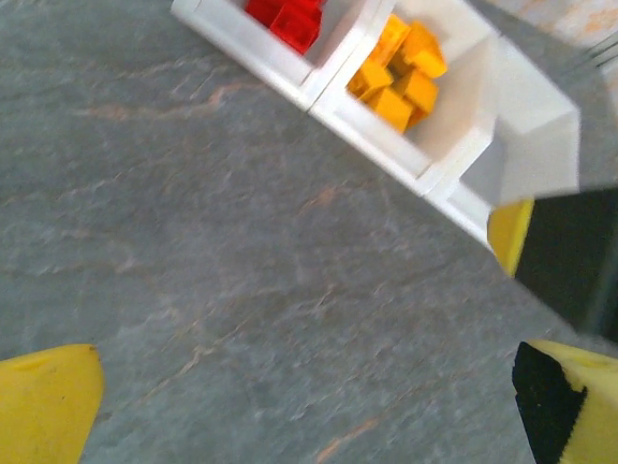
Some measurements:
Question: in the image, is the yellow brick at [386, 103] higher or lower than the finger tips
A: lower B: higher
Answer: B

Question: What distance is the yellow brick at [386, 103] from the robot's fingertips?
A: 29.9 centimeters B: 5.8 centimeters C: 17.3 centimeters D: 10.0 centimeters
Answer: A

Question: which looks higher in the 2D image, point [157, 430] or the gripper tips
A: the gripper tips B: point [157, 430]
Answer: A

